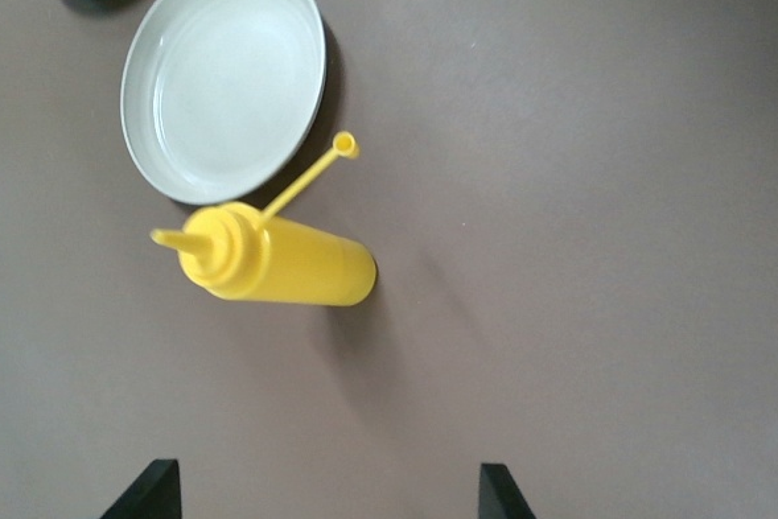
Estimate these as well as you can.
**Question:** Find the gripper displacement, left-right and up-down in the camera view, that aligns it with the yellow squeeze bottle.
**Answer:** 4.5 cm to the left and 6.8 cm up.

**Question:** How far forward of the tool tip is the yellow squeeze bottle, along the tool axis?
**Answer:** ~7.5 cm.

